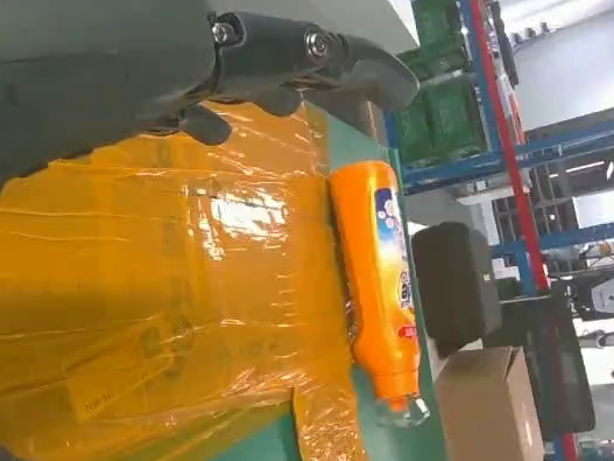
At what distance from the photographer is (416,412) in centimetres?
51.6

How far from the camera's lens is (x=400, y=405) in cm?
51.6

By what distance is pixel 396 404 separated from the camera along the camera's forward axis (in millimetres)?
517

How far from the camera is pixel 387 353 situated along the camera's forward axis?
51.4 cm

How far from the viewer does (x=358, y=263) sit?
0.54 metres

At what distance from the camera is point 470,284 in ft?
2.76

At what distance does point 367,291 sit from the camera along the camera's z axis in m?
0.53

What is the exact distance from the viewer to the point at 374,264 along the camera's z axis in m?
0.53

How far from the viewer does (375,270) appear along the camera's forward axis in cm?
52.9
